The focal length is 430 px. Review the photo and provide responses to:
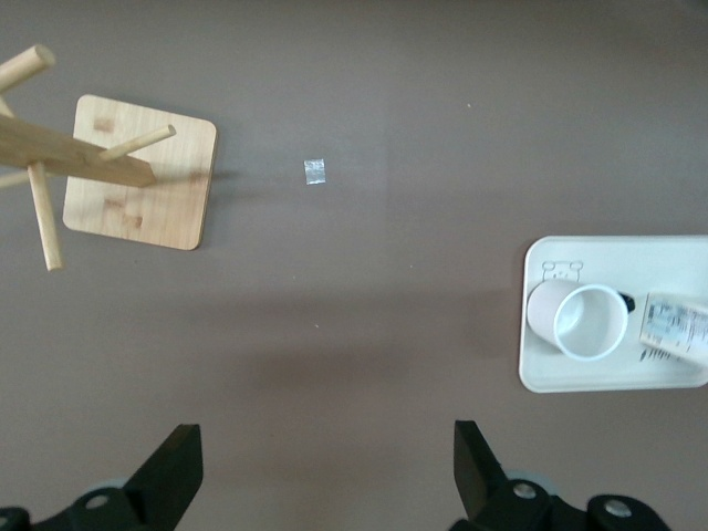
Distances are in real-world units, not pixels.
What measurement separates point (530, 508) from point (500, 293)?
516mm

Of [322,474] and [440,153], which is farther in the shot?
[322,474]

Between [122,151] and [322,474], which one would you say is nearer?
[122,151]

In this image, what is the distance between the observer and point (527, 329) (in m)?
0.596

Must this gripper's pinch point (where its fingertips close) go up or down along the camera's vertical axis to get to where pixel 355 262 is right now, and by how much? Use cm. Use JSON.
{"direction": "up", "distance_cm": 7.2}

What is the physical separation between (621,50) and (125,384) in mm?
785

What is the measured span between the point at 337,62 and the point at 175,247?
0.305 m

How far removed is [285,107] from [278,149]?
0.172 feet

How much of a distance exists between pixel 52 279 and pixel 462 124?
0.554 metres

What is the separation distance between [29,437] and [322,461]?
1.246ft

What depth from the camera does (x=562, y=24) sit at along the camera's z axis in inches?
21.67

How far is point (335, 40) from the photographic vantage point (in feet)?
1.726

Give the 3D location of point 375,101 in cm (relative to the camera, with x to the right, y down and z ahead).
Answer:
(2.3, -21.4, 54.0)

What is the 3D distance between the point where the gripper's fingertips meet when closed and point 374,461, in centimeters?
48.2

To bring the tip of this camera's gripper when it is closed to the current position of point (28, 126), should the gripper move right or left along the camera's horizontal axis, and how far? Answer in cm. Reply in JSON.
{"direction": "left", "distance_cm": 20.3}

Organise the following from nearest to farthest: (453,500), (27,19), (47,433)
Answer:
(27,19), (47,433), (453,500)

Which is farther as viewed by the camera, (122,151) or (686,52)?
(686,52)

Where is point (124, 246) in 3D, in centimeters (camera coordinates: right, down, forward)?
(-29.1, -3.0, 53.1)

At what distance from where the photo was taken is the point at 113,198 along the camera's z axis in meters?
0.515

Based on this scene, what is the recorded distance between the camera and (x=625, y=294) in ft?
1.954

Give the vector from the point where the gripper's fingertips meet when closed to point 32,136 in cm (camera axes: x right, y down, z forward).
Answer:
(-20.3, -15.0, 11.4)

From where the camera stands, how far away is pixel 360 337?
0.575m

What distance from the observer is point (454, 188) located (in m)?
0.564

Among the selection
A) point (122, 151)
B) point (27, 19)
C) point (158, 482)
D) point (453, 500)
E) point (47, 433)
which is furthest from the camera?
point (453, 500)

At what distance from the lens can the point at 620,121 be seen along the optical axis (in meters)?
0.574

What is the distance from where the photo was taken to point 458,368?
0.595 metres

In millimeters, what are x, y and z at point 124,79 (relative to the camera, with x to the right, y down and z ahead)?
(-279, -229, 508)
